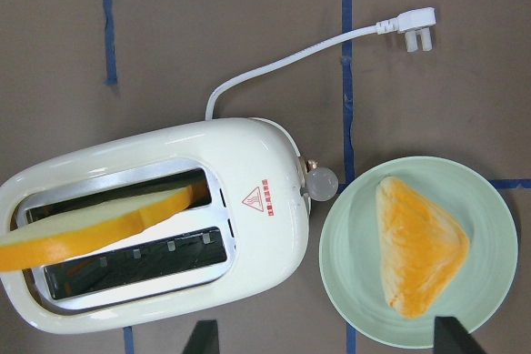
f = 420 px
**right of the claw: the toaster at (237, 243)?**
no

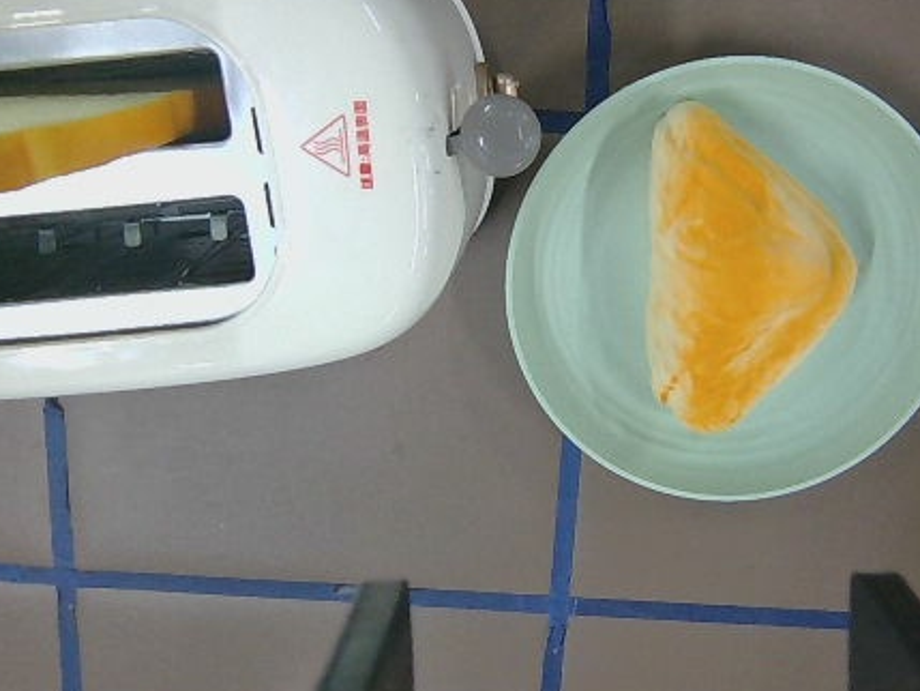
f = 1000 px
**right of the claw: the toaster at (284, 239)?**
no

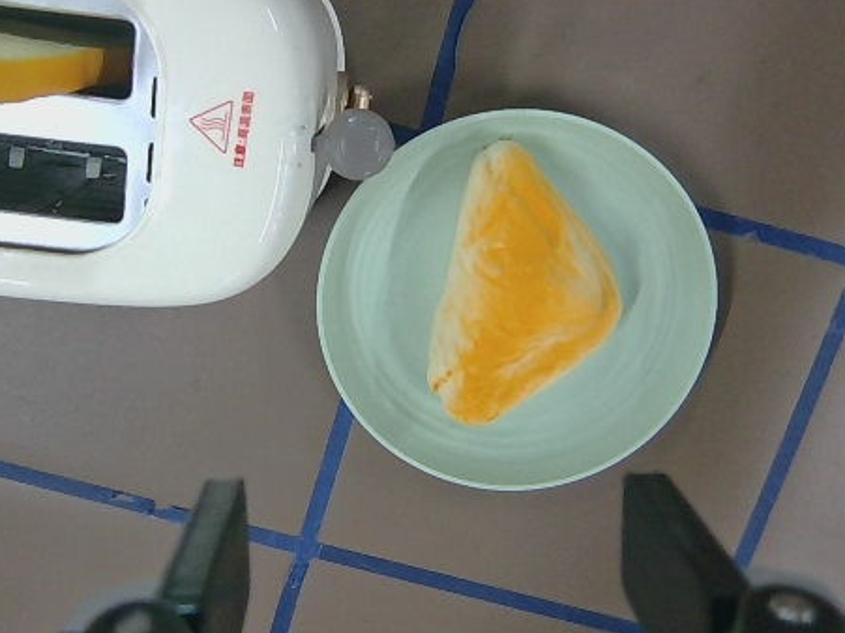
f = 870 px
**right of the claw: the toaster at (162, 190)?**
no

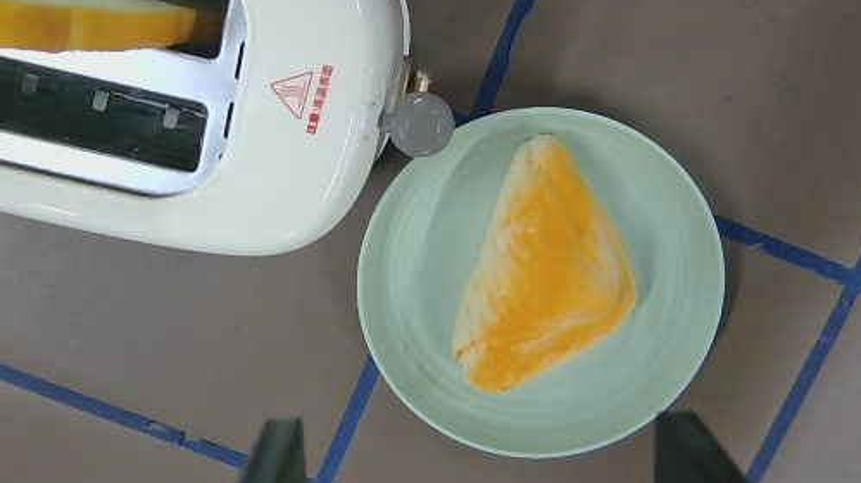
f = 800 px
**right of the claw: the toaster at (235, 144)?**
no

